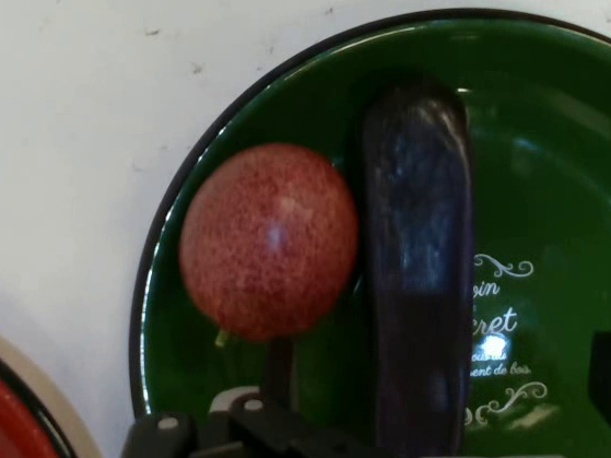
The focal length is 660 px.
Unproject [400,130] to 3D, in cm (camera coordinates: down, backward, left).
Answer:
(-3.3, -22.0, -3.2)

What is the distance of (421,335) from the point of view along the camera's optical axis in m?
0.210

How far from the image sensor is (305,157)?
212mm

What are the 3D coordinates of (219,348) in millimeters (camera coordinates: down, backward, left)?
(45, -248, 32)

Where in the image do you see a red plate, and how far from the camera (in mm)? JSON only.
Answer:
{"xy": [2, 434], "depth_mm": 243}

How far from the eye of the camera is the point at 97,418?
25.3 centimetres

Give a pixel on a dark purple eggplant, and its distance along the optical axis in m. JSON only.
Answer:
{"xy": [419, 259], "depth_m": 0.213}

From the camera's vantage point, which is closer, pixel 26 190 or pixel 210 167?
pixel 210 167

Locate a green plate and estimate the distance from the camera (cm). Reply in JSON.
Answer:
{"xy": [580, 138], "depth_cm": 24.6}

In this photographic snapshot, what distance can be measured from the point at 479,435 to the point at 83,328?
0.154 meters

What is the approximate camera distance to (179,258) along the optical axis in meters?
0.224

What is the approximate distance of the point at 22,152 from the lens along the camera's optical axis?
274 mm

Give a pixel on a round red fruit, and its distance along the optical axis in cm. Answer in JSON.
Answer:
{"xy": [269, 242], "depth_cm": 19.7}

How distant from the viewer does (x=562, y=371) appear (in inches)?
9.38

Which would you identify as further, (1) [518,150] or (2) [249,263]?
(1) [518,150]

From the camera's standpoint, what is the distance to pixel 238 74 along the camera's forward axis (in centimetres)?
27.0

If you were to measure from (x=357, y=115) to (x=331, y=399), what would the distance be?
0.105 meters

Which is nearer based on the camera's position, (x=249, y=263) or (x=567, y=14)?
(x=249, y=263)

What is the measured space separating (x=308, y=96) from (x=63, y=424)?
154mm

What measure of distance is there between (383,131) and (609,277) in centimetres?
10.1

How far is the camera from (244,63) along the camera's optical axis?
27.1 centimetres
